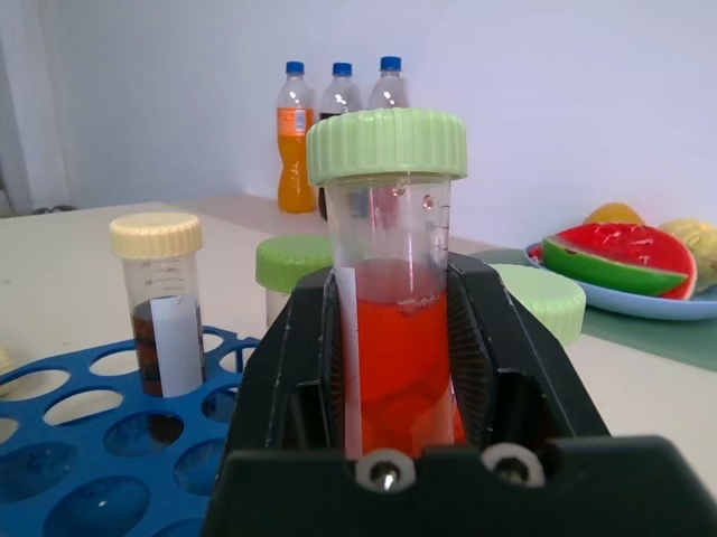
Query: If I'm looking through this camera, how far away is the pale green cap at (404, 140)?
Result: Estimated at 7.6 centimeters.
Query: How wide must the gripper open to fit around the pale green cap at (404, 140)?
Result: Somewhere near 1.1 centimeters.
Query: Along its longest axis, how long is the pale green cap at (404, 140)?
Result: 3.0 centimeters, roughly.
